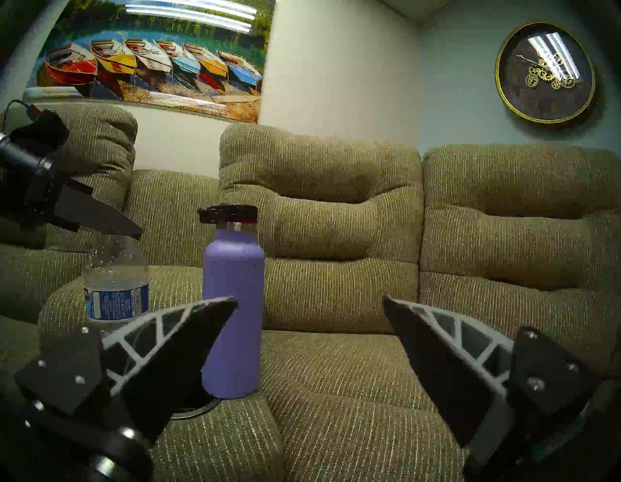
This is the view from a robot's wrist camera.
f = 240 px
sensor-to-point x=328, y=191 distance (meters) = 0.795
the flask seen at x=234, y=272 observed depth (meters) = 0.253
true distance point x=498, y=250 to the flask seen at x=234, y=272 (meters) = 0.695
point x=469, y=289 depth from viewpoint (meters) = 0.605
point x=435, y=136–point x=247, y=30 distance (meters) = 1.312
range to point x=247, y=30 (meters) = 1.071
distance from point x=469, y=289 to point x=328, y=191 (meters) = 0.517
